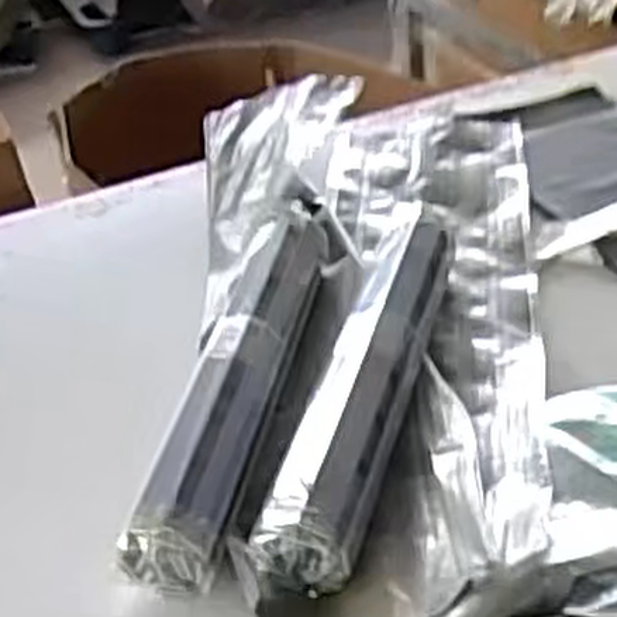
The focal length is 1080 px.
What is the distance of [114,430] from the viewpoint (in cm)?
117.4

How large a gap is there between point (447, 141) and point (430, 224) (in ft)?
0.997

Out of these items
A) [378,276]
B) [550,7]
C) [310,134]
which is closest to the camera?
[378,276]

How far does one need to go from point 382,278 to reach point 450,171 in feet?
1.069

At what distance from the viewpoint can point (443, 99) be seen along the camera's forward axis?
58.05 inches

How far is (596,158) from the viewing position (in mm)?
1271

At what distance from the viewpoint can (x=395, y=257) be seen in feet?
3.332

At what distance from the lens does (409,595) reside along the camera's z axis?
0.742 meters

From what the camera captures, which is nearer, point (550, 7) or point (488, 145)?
point (488, 145)

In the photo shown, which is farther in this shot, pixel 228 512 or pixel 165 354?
pixel 165 354

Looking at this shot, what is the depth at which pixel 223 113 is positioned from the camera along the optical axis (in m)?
1.333

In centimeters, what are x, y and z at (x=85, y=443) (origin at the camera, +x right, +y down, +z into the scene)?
(-23.8, 14.4, 115.6)

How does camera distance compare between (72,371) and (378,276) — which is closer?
(378,276)

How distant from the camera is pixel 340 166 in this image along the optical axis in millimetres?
1345

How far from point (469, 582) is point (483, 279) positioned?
0.465 meters

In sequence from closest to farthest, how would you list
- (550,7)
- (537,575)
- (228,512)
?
(537,575) < (228,512) < (550,7)

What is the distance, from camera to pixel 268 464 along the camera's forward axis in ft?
2.880

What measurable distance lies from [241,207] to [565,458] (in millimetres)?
504

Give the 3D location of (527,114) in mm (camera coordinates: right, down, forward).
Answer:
(277, -244, 1383)

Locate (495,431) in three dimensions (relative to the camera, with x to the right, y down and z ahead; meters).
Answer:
(0.154, 0.102, 0.882)

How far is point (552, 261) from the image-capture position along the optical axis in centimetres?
112.2

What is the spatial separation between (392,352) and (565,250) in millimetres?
328

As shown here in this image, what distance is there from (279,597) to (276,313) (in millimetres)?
299
